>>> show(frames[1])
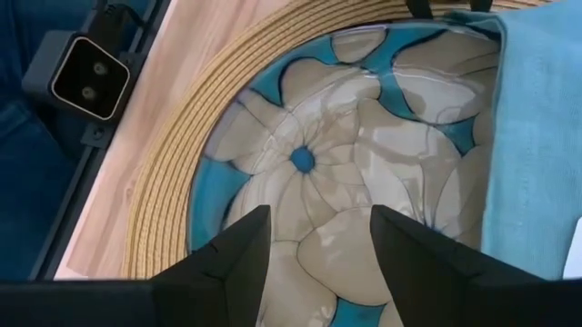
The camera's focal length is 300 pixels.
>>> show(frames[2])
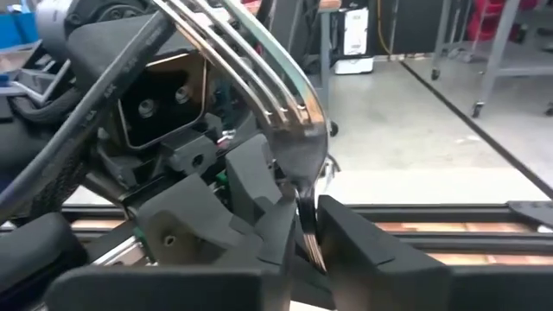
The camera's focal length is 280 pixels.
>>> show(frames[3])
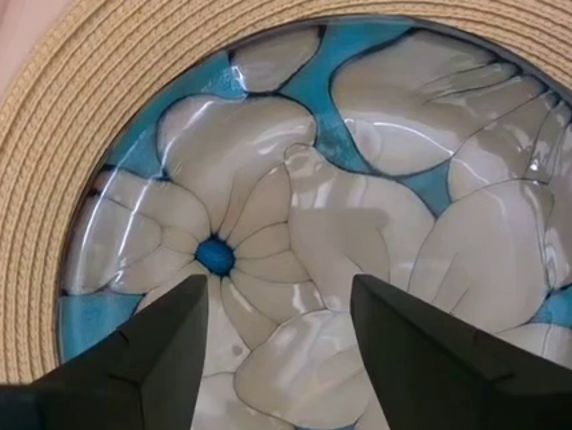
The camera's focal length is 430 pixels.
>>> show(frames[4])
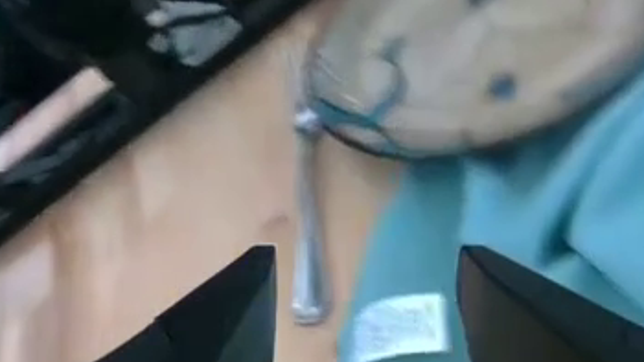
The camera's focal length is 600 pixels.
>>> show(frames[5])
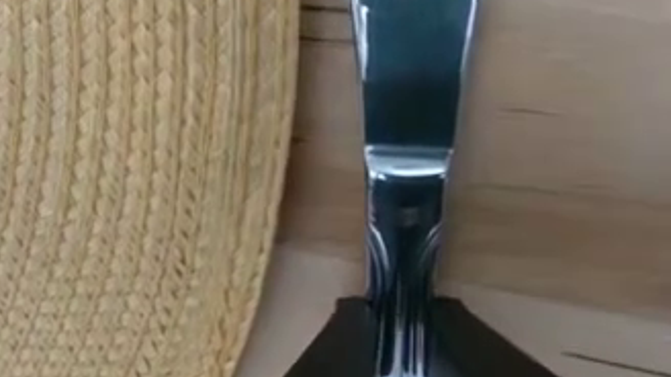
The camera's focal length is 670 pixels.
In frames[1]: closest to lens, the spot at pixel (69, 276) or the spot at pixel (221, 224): spot at pixel (221, 224)
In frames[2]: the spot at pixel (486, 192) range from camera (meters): 0.449
